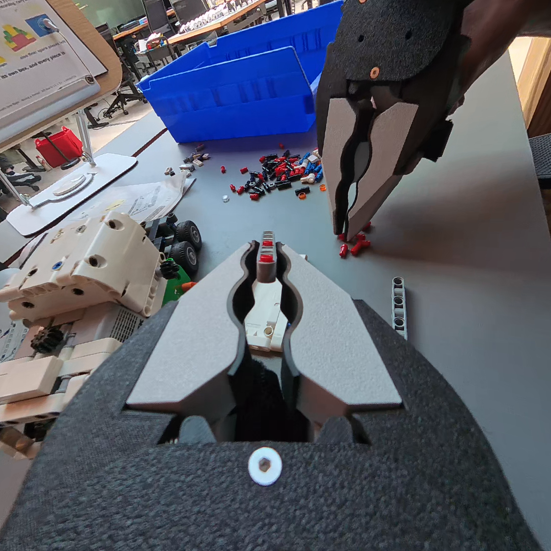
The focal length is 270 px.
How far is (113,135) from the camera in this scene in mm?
3542

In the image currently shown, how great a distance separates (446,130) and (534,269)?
0.351 ft

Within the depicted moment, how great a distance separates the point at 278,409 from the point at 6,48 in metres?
0.553

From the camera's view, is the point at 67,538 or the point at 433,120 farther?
the point at 433,120

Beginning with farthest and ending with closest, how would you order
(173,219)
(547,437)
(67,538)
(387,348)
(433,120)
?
(173,219) > (433,120) > (547,437) > (387,348) > (67,538)

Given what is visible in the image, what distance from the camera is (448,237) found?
212 millimetres

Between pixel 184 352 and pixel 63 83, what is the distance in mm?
508

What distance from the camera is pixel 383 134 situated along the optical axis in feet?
0.599

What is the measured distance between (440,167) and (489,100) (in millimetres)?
140

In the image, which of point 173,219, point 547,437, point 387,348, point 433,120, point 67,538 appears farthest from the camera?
point 173,219

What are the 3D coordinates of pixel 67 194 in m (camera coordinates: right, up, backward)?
(-0.361, 0.141, -0.468)

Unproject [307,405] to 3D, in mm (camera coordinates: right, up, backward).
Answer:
(8, -34, -72)

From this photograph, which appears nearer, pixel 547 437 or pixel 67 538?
pixel 67 538

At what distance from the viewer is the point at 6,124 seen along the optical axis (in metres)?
0.337

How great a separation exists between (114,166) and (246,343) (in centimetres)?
56.7

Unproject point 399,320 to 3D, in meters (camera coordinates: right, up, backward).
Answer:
(0.078, -0.029, -0.174)

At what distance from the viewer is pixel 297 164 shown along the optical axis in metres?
0.338

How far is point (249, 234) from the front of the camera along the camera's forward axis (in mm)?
279

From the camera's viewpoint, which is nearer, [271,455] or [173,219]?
[271,455]

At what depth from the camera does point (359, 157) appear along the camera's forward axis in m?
0.224

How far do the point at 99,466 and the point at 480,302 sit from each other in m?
0.204

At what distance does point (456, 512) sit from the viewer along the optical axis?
0.045 metres

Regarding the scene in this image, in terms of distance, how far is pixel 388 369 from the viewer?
0.240 feet
